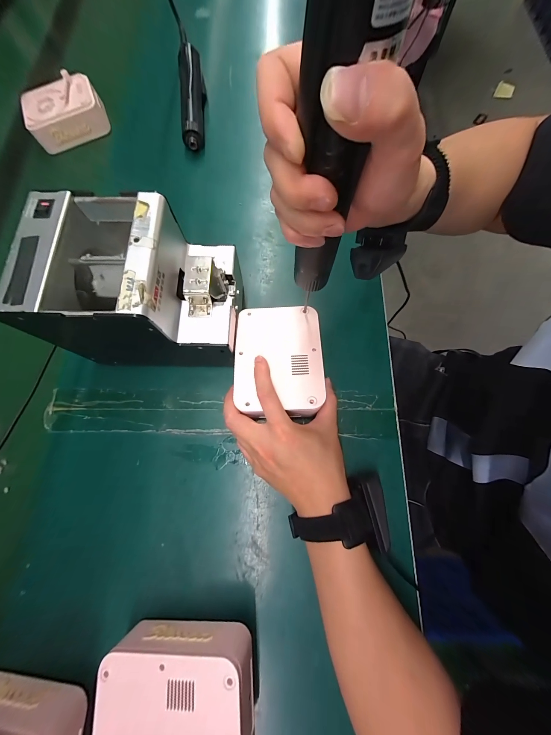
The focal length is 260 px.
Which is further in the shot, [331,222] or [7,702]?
[7,702]

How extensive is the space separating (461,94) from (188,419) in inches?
85.43

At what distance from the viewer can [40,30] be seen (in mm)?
749

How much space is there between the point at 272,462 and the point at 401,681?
0.178 meters

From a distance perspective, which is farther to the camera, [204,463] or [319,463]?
[204,463]

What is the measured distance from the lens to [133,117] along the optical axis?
90.8cm

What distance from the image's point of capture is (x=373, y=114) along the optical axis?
0.339ft

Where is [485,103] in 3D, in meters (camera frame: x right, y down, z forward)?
(1.139, -1.429, 1.388)

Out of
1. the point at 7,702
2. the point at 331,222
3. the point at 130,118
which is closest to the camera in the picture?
the point at 331,222

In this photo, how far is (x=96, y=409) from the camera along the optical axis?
328 millimetres

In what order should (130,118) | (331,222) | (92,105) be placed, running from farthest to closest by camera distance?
(130,118) > (92,105) > (331,222)

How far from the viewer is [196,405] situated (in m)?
0.329

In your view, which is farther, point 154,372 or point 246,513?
point 154,372

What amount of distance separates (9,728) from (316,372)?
0.385 metres

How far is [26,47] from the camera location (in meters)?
0.751

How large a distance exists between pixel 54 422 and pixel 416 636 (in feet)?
1.466

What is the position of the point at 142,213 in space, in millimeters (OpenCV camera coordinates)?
(-117, -136, 226)

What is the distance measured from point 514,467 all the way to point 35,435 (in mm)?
579

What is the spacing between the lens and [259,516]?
293 mm

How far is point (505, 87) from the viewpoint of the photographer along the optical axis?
141.1 cm

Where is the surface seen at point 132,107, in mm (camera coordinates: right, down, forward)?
(-497, -905, 891)

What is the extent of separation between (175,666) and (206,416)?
0.218m

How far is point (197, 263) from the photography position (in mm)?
262
